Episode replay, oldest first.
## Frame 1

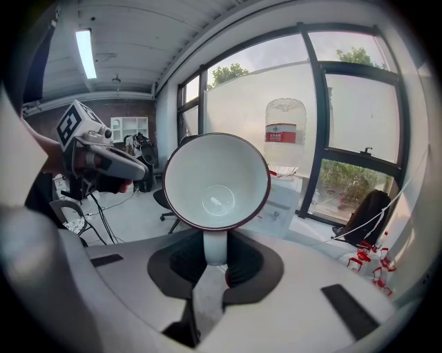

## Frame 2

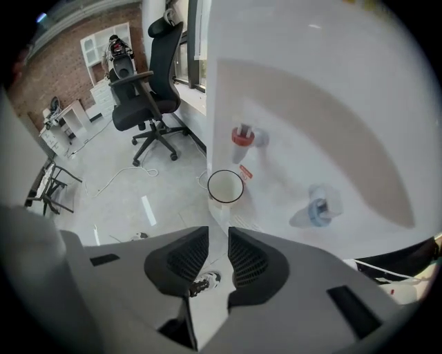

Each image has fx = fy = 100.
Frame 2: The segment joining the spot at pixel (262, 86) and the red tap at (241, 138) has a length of 2 inches.
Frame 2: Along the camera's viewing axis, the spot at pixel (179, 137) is 44 inches out.
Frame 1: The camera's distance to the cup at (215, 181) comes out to 4 inches.
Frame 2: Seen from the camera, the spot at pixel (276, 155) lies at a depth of 5 inches.
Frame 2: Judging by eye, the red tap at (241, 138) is 4 inches from the camera.
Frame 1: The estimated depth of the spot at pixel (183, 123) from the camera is 94 inches.
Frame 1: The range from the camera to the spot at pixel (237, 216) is 3 inches.
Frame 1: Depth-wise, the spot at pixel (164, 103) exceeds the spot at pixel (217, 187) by 84 inches.
